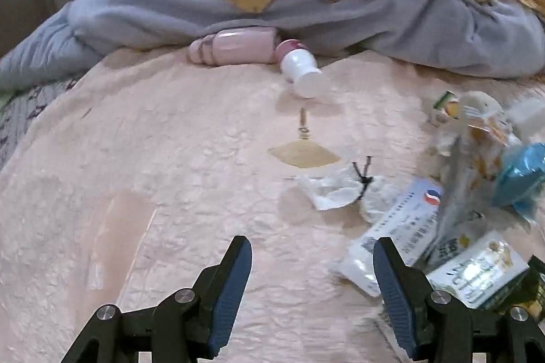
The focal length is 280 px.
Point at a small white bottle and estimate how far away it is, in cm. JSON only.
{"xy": [299, 68], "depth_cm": 33.6}
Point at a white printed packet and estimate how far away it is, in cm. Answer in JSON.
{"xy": [410, 221], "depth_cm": 21.7}
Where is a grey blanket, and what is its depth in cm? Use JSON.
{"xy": [163, 6], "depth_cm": 40.2}
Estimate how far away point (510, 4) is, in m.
0.274
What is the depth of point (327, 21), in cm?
37.2
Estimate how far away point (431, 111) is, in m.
0.344
